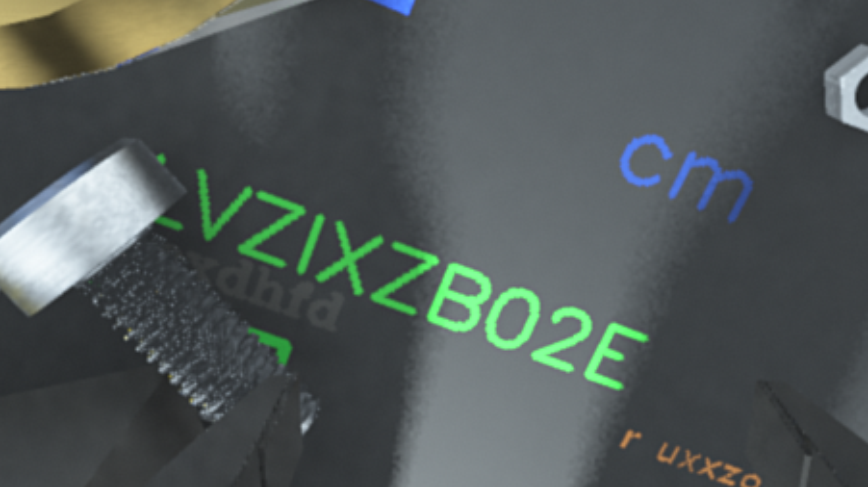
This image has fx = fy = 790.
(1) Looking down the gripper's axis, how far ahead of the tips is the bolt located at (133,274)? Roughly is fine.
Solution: The bolt located at (133,274): 0.03 metres.
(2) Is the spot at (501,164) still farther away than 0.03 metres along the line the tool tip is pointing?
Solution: yes
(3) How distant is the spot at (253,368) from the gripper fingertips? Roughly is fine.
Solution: I estimate 0.06 metres.
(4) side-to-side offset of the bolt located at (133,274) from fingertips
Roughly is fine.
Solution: About 0.08 metres to the left.
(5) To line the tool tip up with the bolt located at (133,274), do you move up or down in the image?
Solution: Needs to go up.
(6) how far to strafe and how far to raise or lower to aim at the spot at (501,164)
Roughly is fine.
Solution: Adjust 0.00 metres to the left and 0.03 metres up.
